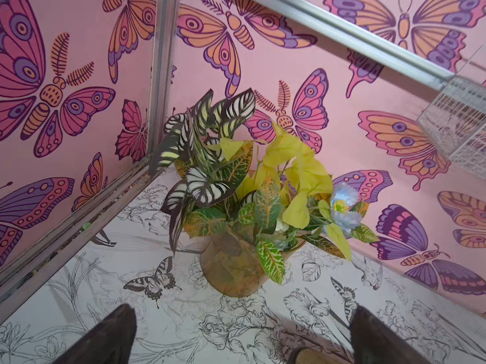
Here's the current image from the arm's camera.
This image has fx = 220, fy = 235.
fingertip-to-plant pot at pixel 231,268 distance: 26.6 centimetres
